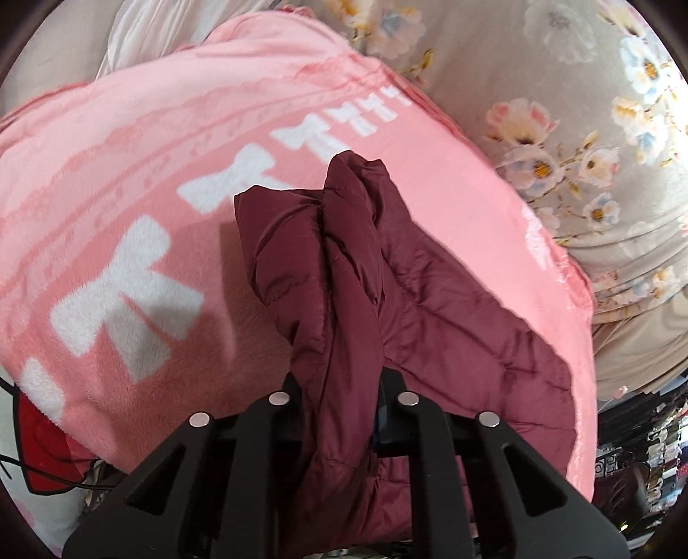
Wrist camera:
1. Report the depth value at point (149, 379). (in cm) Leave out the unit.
12.3
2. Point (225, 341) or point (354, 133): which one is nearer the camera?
point (225, 341)
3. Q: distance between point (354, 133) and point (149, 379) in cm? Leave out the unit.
42.7
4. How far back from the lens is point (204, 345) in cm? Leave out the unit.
15.2
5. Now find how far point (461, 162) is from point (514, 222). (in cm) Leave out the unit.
22.8
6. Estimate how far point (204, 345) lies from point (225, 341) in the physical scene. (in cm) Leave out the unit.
1.5
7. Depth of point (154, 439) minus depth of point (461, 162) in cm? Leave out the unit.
-47.3
